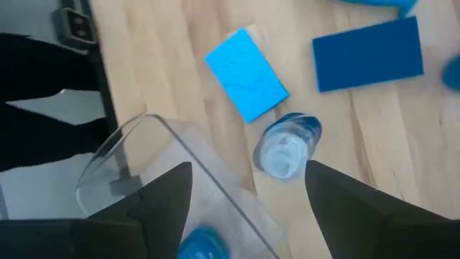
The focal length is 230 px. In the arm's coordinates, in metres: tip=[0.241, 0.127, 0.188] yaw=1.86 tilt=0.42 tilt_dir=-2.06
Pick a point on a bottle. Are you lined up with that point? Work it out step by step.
Bottle: pixel (286, 144)
Going straight down, the gripper lands at: (263, 156)
Offset right in the image ≈ 0.014 m
Offset up in the image ≈ 0.007 m
Image right, in the arm's axes = (cos(yaw), sin(yaw)) = (cos(1.86), sin(1.86)) = (-0.285, 0.958)
Image up, in the arm's axes = (-sin(yaw), cos(yaw)) = (-0.958, -0.285)
Move = offset right · image right + offset up · image up = 0.014 · (-0.285, 0.958) + 0.007 · (-0.958, -0.285) = (-0.011, 0.011) m
Target = tip + move = (0.241, 0.127) + (-0.011, 0.011) = (0.230, 0.138) m
Distance to move = √((-0.011)² + 0.011²) = 0.016 m
Lined up (within 0.02 m)? 0.016 < 0.02, so yes
